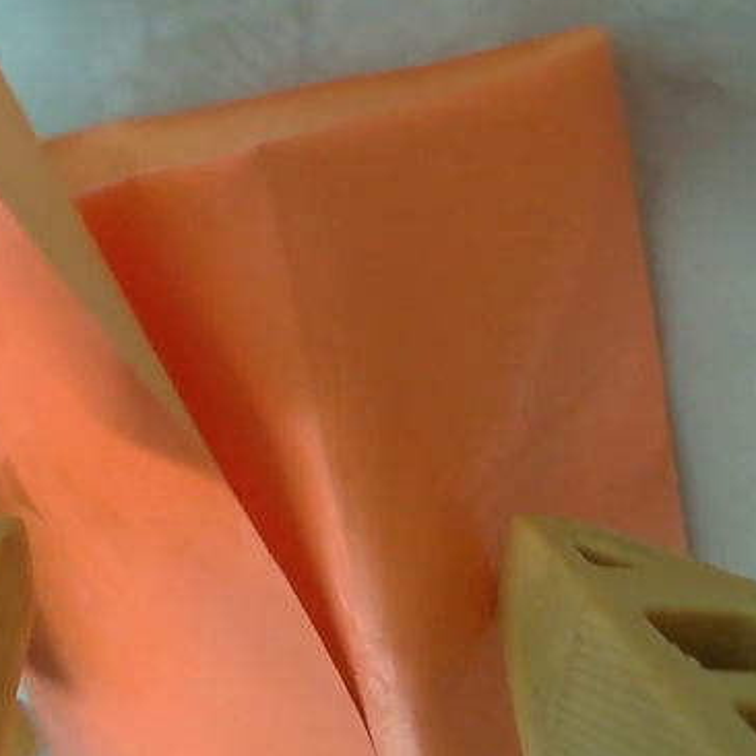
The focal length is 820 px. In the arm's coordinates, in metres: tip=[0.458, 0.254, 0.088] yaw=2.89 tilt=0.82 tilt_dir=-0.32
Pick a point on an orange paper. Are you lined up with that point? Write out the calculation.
Orange paper: pixel (387, 352)
Where the gripper would land, going straight down: (270, 551)
Error right in the picture ≈ 0.007 m
Error up in the picture ≈ 0.025 m
Picture right, in the arm's axes = (cos(yaw), sin(yaw)) = (cos(2.89), sin(2.89)) = (-0.969, 0.249)
Picture up, in the arm's axes = (-sin(yaw), cos(yaw)) = (-0.249, -0.969)
Move = error right * picture right + error up * picture up = 0.007 * (-0.969, 0.249) + 0.025 * (-0.249, -0.969) = (-0.013, -0.022) m
Goal = tip + move = (0.458, 0.254) + (-0.013, -0.022) = (0.445, 0.232) m
Distance to move = sqrt((-0.013)^2 + (-0.022)^2) = 0.026 m
Lined up (within 0.02 m)? 0.026 >= 0.02, so no
